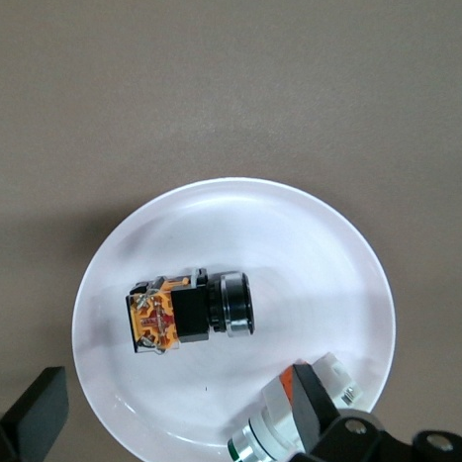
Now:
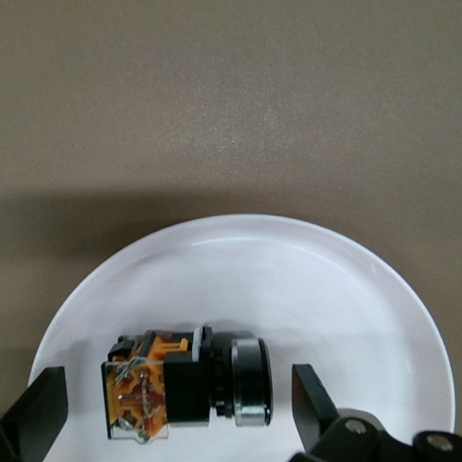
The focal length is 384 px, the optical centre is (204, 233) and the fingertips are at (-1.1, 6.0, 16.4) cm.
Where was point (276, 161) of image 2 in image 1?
[244, 139]
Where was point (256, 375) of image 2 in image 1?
[240, 298]
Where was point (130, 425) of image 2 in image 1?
[150, 342]
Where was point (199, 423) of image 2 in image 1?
[201, 337]
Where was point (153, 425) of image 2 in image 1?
[167, 340]
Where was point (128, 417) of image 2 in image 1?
[148, 336]
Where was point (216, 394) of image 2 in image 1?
[211, 312]
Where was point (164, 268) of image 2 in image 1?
[166, 226]
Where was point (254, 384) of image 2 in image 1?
[238, 303]
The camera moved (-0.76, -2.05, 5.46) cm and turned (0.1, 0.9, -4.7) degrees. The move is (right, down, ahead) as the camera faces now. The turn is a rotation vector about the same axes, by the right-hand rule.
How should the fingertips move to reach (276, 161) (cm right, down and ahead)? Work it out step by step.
Same point in image 1: (244, 139)
Lens distortion: small
With the camera's turn undone = (244, 139) rotated by (-0.1, -0.9, 4.7) degrees = (245, 143)
Parallax in x = 245 - 276 = -31 px
Pixels from centre = 245 - 204 = 41 px
Depth = (focal length * move right - pixels from centre * move ahead) / parallax = (384 * (-0.76) - 41 * 5.46) / (-31) = (-291.84 - 223.86) / (-31) = -515.7 / (-31) = 16.6 cm
Right of the camera = (x - centre x) * depth / focal length = (276 - 204) * 16.6 / 384 = 3.1 cm
Down from the camera = (y - centre y) * depth / focal length = (161 - 233) * 16.6 / 384 = -3.1 cm
From the fingertips = (right, down, depth) - fingertips = (3.1, -3.1, 16.6) - (-1.1, 6.0, 16.4) = (4.2, -9.1, 0.2) cm
Between the fingers? no
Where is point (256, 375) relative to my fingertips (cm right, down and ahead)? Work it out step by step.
Same point in image 1: (240, 298)
Lens distortion: small
With the camera's turn undone = (240, 298) rotated by (-0.1, -0.9, 4.7) degrees = (228, 301)
Parallax in y = 301 - 375 = -74 px
Pixels from centre = 301 - 233 = 68 px
Depth = (focal length * move down - pixels from centre * move ahead) / parallax = (384 * (-2.05) - 68 * 5.46) / (-74) = (-787.2 - 371.28) / (-74) = -1158.48 / (-74) = 15.7 cm
Right of the camera = (x - centre x) * depth / focal length = (256 - 204) * 15.7 / 384 = 2.1 cm
Down from the camera = (y - centre y) * depth / focal length = (375 - 233) * 15.7 / 384 = 5.8 cm
From the fingertips = (right, down, depth) - fingertips = (2.1, 5.8, 15.7) - (-1.1, 6.0, 16.4) = (3.2, -0.2, -0.7) cm
Between the fingers? maybe
